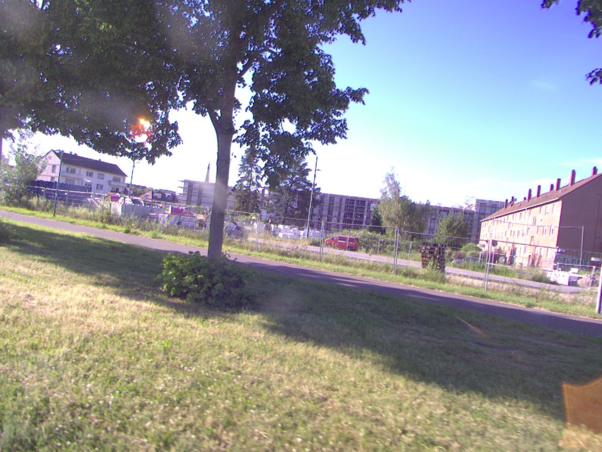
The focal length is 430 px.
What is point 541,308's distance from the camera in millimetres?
12933

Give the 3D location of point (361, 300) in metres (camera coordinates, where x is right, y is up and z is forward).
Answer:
(1.45, -1.71, 10.07)

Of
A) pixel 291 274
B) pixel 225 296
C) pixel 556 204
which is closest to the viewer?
pixel 225 296

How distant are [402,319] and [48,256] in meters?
9.16

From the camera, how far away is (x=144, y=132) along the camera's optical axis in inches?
369

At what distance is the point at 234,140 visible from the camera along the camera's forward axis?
31.0 feet

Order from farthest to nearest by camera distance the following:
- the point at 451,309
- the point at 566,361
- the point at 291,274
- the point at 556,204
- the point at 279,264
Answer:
the point at 556,204, the point at 279,264, the point at 291,274, the point at 451,309, the point at 566,361

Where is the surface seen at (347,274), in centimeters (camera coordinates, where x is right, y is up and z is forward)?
(176, -179, 1626)

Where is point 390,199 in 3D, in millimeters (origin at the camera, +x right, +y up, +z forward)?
(14137, 4028, 67873)

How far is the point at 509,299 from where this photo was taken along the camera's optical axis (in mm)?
13608

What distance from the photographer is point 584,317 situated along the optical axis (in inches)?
475

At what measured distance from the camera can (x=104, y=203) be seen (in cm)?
2773

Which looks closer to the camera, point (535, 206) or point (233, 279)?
point (233, 279)

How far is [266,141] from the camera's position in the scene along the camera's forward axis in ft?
31.6

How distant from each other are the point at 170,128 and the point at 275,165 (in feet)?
7.98

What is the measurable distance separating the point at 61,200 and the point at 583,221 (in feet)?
184

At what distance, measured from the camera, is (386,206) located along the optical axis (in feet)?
222

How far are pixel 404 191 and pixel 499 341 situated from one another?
6356 cm

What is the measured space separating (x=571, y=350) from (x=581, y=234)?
52912 mm

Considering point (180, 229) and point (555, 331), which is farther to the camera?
point (180, 229)

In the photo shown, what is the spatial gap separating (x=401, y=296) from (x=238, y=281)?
5111 millimetres

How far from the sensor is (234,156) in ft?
26.8

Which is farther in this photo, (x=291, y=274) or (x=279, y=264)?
(x=279, y=264)
